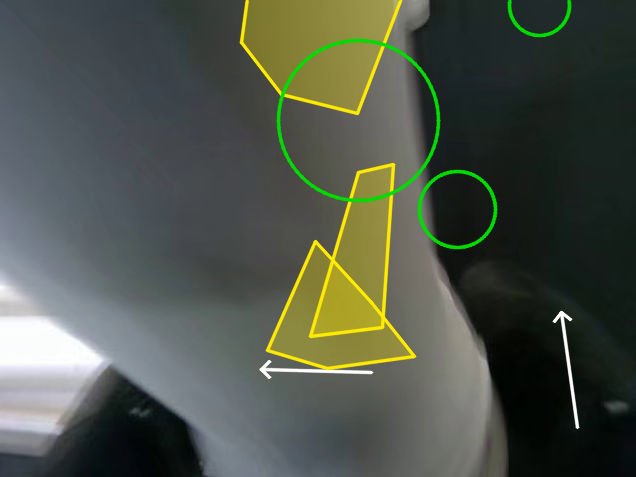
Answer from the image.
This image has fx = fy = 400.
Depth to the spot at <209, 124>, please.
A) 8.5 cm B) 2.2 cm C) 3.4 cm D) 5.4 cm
D) 5.4 cm
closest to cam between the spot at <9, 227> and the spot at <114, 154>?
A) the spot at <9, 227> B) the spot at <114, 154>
B) the spot at <114, 154>
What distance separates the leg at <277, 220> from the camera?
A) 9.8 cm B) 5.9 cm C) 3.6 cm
B) 5.9 cm
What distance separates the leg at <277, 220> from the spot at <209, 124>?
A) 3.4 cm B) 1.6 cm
B) 1.6 cm
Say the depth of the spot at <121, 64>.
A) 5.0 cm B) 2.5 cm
A) 5.0 cm
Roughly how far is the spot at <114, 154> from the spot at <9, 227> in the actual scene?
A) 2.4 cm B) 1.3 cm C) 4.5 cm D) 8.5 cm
C) 4.5 cm
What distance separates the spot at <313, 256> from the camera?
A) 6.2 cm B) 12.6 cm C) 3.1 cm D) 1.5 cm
A) 6.2 cm
